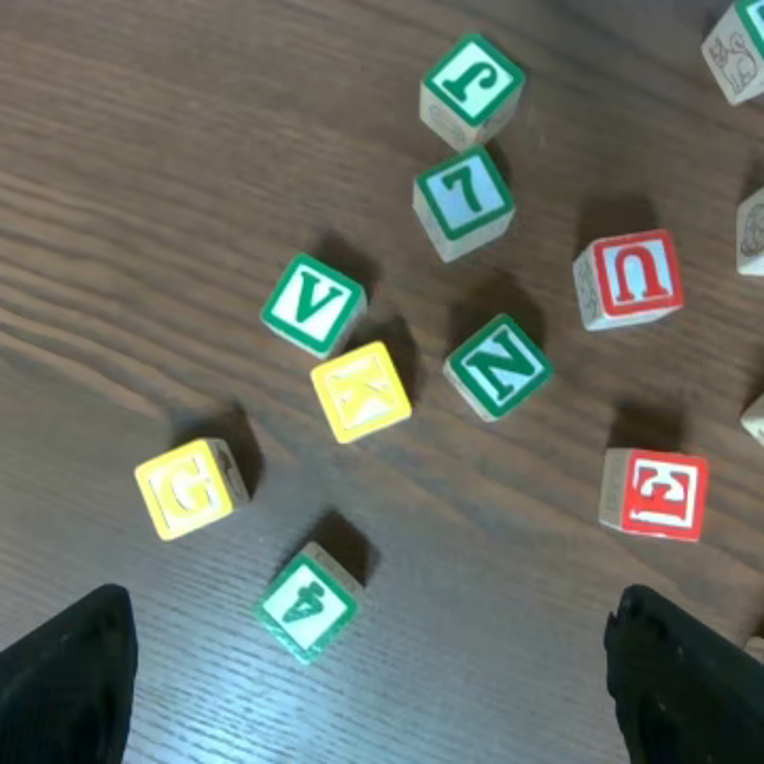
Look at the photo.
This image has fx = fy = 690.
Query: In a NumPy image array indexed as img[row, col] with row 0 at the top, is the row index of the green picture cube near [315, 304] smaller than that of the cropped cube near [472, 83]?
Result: no
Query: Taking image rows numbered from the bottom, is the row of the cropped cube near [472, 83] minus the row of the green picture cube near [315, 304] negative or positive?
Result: positive
